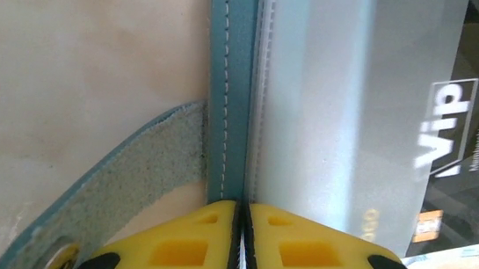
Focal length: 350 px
Should an alarm that triggers when the black-grey credit card at column 458, row 134 is left of the gripper in the camera view stay silent? yes
From the camera's view, which side of the black-grey credit card at column 458, row 134 should I push, left or right, to slide it toward the teal leather at column 229, row 54? right
If the metal snap at column 54, row 268 were nudged slightly to the right from the camera's view, would the metal snap at column 54, row 268 and the teal leather at column 229, row 54 end up further apart or closer together? closer together
If this photo were rotated 180 degrees, which would then sit nearer the bottom edge, the black-grey credit card at column 458, row 134 or the teal leather at column 229, row 54? the teal leather
With columns numbered from the right edge, is the column shift that would bring the metal snap at column 54, row 268 to the centre positive or negative? negative
